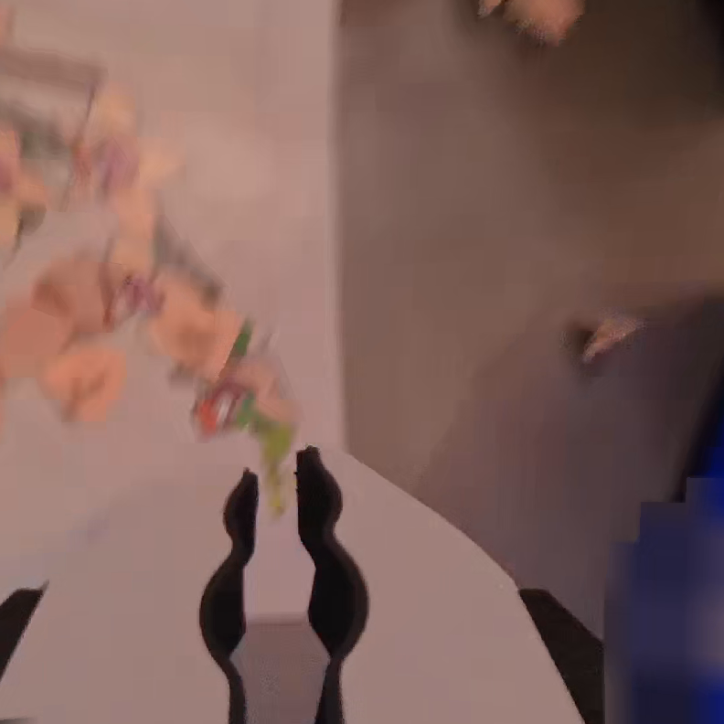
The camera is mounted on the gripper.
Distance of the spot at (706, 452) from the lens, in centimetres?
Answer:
It's roughly 25.3 centimetres from the lens.
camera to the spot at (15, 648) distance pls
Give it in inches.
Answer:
Somewhere near 3.0 inches.
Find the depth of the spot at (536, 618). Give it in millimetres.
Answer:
88 millimetres or so.
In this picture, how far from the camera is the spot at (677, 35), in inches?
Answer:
Maybe 11.8 inches.
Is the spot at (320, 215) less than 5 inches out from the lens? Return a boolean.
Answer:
False
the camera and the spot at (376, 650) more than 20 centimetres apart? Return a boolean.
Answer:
False
